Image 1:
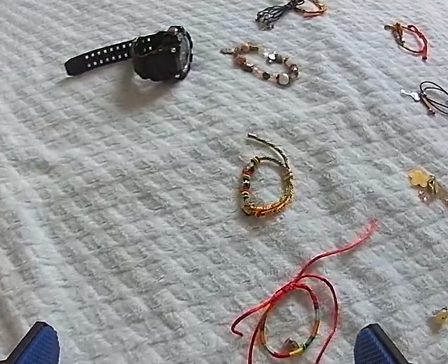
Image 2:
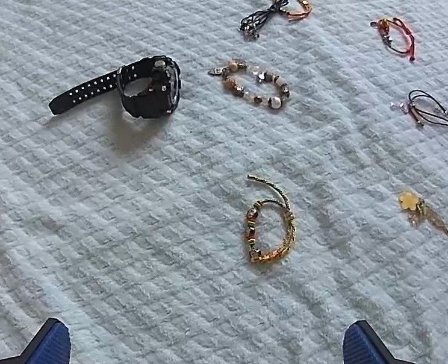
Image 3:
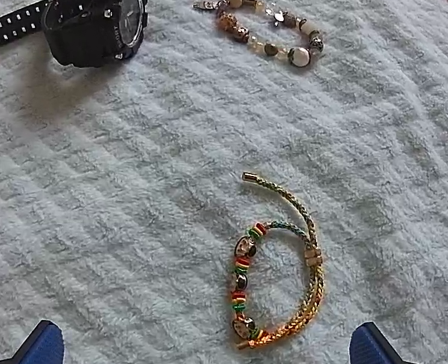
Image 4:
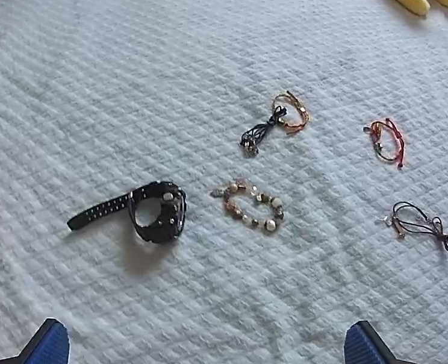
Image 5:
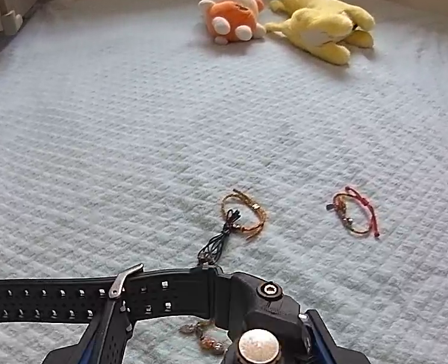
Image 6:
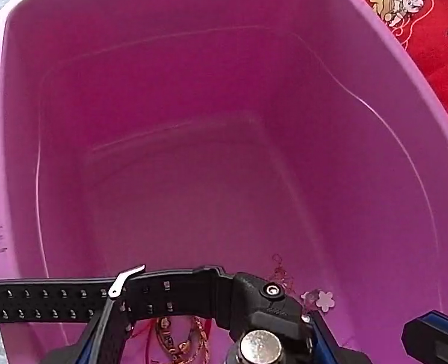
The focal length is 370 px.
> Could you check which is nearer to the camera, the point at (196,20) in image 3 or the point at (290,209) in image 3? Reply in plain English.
Between the point at (196,20) in image 3 and the point at (290,209) in image 3, the lens is nearest to the point at (290,209) in image 3.
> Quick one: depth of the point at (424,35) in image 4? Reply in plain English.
The point at (424,35) in image 4 is at a depth of 25.2 inches.
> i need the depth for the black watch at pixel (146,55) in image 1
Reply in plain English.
The black watch at pixel (146,55) in image 1 appears at a camera distance of 13.3 inches.
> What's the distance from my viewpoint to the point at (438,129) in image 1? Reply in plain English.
Judging by eye, the point at (438,129) in image 1 is 13.8 inches from the camera.
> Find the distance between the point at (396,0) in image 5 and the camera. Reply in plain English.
The range from the camera to the point at (396,0) in image 5 is 45.5 inches.
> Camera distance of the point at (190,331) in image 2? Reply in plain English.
The camera is separated from the point at (190,331) in image 2 by 10.9 inches.
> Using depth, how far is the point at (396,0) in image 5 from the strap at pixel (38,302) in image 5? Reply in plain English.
Going straight from the point at (396,0) in image 5 to the strap at pixel (38,302) in image 5 covers 57.5 inches.
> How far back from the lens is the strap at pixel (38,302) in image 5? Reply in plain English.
The strap at pixel (38,302) in image 5 lies at roughly 4.2 inches from the camera.
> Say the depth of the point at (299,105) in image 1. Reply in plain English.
The depth of the point at (299,105) in image 1 is 13.9 inches.
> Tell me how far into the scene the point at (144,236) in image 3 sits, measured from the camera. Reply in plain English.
The point at (144,236) in image 3 has a depth from the camera of 6.5 inches.
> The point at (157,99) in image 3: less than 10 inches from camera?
Yes.
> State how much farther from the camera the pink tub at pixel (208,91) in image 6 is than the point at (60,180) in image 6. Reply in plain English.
The pink tub at pixel (208,91) in image 6 is more remote from the camera than the point at (60,180) in image 6 by 4.0 inches.
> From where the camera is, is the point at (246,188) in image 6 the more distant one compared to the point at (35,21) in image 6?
Yes.
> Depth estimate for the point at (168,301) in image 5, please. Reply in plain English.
The point at (168,301) in image 5 has a depth from the camera of 4.2 inches.
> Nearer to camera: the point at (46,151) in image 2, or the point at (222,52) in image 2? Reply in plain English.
Out of the point at (46,151) in image 2 and the point at (222,52) in image 2, closest to the camera is the point at (46,151) in image 2.
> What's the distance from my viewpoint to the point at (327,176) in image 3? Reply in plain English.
The depth of the point at (327,176) in image 3 is 7.3 inches.
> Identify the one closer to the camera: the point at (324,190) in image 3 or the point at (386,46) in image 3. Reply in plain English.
Looking at the point at (324,190) in image 3 and the point at (386,46) in image 3, the camera sits closer to the point at (324,190) in image 3.
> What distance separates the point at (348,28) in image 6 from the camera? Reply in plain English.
Relative to the camera, the point at (348,28) in image 6 sits at a depth of 9.7 inches.
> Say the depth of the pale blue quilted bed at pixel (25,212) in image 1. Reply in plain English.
The pale blue quilted bed at pixel (25,212) in image 1 lies at roughly 10.8 inches from the camera.
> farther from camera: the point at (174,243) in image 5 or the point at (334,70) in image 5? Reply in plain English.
Of the point at (174,243) in image 5 and the point at (334,70) in image 5, the more distant from the viewpoint is the point at (334,70) in image 5.
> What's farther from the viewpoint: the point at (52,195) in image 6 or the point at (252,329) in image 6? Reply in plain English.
Comparing the point at (252,329) in image 6 and the point at (52,195) in image 6, the more distant object is the point at (52,195) in image 6.
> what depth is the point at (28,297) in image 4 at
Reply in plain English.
The estimated depth of the point at (28,297) in image 4 from the camera is 14.0 inches.
